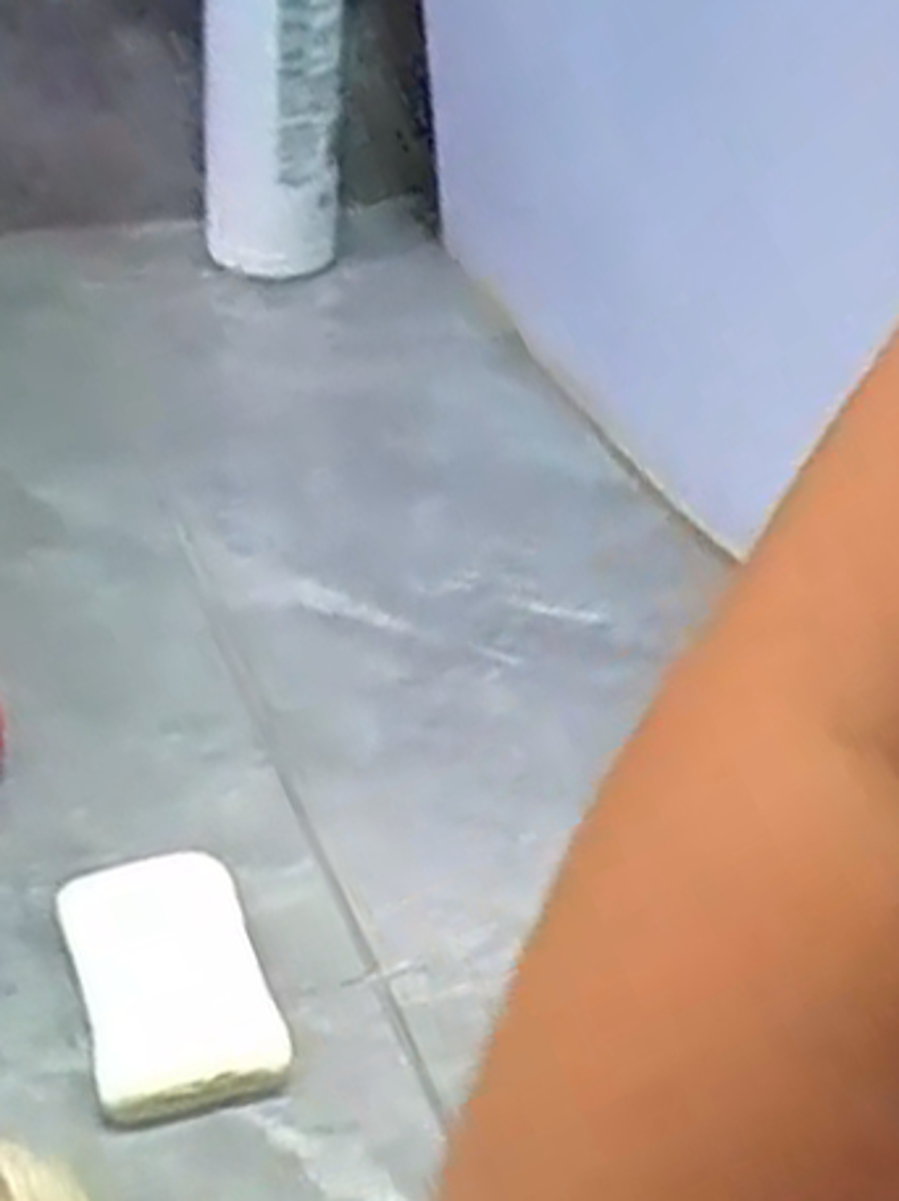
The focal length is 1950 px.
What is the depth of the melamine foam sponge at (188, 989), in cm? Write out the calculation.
Edges: (142, 858), (204, 1111)
Real size ≈ 8.7 cm
Size in pixels = √((204 − 142)² + (1111 − 858)²) = 260 px
Distance = focal length × real size / size in pixels = 1950 × 8.7 / 260 = 65.2 cm
